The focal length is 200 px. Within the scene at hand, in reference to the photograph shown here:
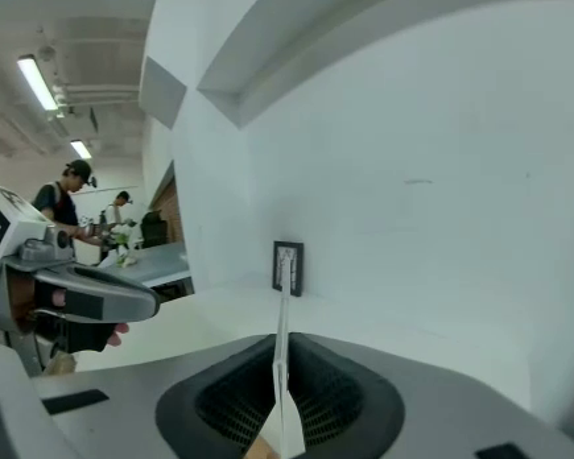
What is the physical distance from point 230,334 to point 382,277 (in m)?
0.340

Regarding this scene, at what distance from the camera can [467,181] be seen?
9.26 inches

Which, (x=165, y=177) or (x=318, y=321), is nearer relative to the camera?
(x=318, y=321)

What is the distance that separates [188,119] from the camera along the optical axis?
604 mm

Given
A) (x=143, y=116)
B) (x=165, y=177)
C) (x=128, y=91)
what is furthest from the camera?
(x=143, y=116)

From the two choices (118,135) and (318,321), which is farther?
(118,135)

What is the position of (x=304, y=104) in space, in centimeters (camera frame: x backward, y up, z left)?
(-45.5, 31.2, -4.2)

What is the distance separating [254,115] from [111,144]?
5034 mm

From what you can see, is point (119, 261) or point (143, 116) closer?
point (119, 261)

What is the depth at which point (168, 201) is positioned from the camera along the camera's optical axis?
2309mm

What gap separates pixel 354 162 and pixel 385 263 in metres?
0.210

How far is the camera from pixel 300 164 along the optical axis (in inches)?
19.80

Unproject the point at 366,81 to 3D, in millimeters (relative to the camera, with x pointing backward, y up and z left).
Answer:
(-325, 290, -153)

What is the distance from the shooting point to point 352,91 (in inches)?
13.86

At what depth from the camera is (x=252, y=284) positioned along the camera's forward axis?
0.659 m

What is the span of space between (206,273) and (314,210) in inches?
17.44

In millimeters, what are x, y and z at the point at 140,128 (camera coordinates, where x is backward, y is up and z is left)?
(-3473, 2182, 3117)

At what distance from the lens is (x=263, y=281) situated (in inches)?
26.36

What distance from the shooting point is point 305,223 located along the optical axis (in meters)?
0.523

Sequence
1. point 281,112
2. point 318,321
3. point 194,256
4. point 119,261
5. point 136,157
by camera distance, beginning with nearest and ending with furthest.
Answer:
point 318,321 → point 281,112 → point 194,256 → point 119,261 → point 136,157

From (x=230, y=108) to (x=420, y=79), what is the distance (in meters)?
0.639

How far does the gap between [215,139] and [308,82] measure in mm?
377

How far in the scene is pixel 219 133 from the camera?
659 mm
